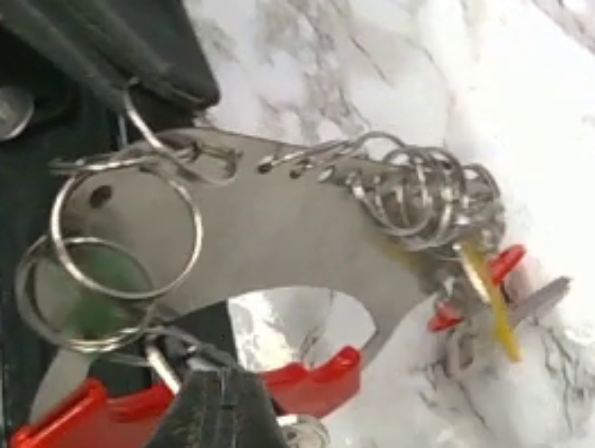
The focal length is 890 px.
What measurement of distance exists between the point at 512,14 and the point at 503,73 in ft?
0.089

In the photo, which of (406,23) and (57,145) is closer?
(406,23)

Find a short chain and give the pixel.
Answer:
(424,204)

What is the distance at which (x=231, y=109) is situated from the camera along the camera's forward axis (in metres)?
0.382

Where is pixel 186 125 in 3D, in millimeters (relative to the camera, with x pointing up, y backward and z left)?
(16, -148, 18)

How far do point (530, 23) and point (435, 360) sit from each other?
14.1cm

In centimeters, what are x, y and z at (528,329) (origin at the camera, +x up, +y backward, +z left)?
(-3.6, -30.4, -7.8)

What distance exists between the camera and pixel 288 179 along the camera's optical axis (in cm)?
17.2

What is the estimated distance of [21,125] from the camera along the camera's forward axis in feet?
1.317

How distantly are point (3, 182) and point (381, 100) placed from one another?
0.568ft

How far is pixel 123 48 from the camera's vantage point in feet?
0.466

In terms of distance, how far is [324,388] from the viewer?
0.233m

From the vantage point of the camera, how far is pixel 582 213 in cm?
31.7

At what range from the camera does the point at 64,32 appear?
0.144 metres

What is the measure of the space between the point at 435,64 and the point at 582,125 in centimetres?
6.4

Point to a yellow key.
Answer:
(496, 295)

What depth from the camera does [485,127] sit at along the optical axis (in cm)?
34.3

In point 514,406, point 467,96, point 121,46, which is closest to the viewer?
point 121,46

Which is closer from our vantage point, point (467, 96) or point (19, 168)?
point (467, 96)
